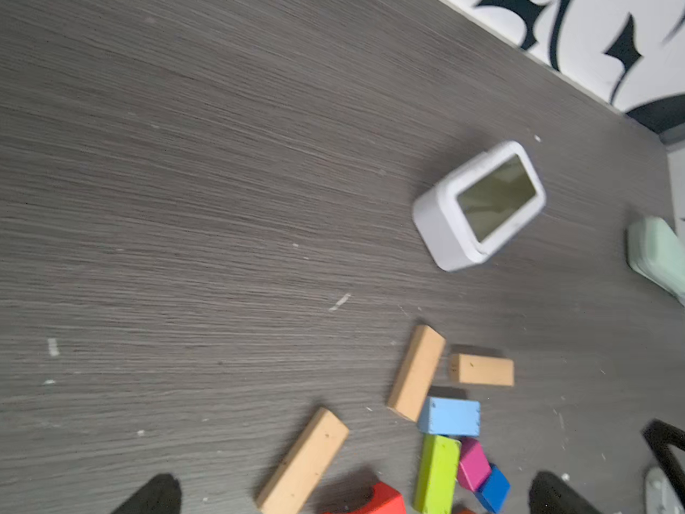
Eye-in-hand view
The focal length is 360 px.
Prompt: If the robot moves its gripper to the right, does the gripper move toward the magenta block @ <475, 469>? (yes/no)
Response: Yes

Prompt: gripper too close to the lime green block @ <439, 462>. which way should it move sideways, left or right?
Response: left

Prompt: Will moving the gripper forward by 100 mm undershoot the light blue block @ <450, 417> at the fingertips? (yes/no)
Response: Yes

Prompt: Could you check whether the light blue block @ <450, 417> is right or left of the gripper in this image?
Response: right

